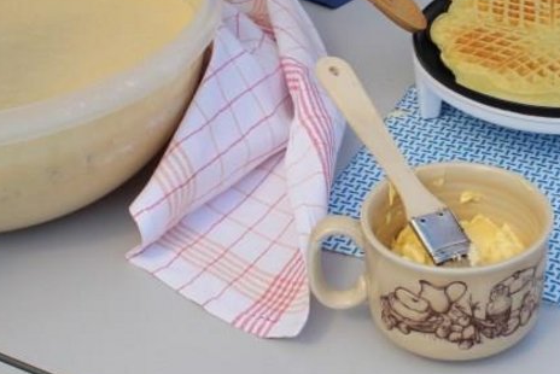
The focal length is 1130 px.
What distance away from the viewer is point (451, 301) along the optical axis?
68 cm

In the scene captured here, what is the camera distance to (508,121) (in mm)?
876

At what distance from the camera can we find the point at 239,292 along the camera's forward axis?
2.58ft

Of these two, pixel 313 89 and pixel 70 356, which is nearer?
pixel 70 356

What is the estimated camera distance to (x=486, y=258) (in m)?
0.73

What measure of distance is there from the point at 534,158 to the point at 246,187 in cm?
23

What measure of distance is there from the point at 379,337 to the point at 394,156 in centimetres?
12

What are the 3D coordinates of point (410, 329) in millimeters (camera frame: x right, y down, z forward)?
(81, 88, 703)

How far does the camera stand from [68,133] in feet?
2.46

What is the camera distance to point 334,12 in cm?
111

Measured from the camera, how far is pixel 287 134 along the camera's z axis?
89 cm

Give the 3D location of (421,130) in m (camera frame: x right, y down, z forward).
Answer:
(0.12, -0.05, 0.94)

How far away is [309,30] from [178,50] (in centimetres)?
24

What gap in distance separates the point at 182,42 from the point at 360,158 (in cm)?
19

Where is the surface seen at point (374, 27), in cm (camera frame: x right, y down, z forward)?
(9, -15, 109)

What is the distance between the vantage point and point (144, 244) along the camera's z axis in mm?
823

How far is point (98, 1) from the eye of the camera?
0.95 metres

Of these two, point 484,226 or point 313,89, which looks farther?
point 313,89

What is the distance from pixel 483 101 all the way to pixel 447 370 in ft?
0.82

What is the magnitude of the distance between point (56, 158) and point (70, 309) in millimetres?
106

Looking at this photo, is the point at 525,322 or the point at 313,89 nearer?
the point at 525,322
